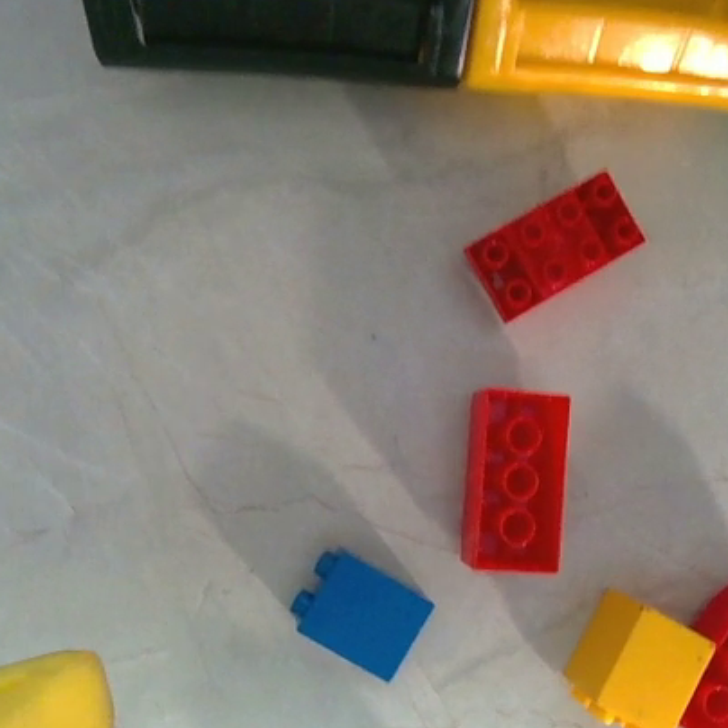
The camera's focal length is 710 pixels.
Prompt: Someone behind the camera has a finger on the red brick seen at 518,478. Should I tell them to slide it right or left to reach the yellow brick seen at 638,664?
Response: right

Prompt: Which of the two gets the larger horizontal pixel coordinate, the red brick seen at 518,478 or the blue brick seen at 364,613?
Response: the red brick

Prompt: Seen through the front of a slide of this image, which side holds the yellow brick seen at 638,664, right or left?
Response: right

